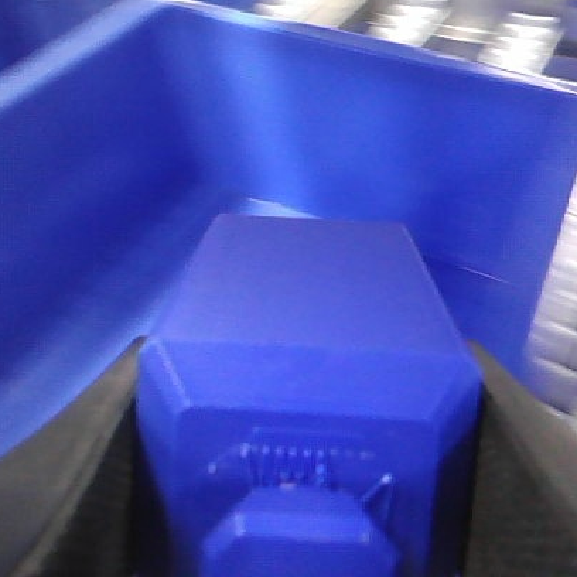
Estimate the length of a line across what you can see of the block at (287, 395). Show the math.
Actual size ≈ 4.8 cm
Opposite edges: (137, 395), (481, 395)
Size in the image = 481 − 137 = 344 px
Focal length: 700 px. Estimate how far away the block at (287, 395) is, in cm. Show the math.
Depth = focal length × actual size / size in the image = 700 × 4.8 / 344 = 9.8 cm
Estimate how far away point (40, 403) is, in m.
0.452
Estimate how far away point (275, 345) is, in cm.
9.8
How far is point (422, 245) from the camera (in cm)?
55.1
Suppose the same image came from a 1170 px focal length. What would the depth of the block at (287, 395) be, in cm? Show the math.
Depth = focal length × actual size / size in the image = 1170 × 4.8 / 344 = 16.3 cm
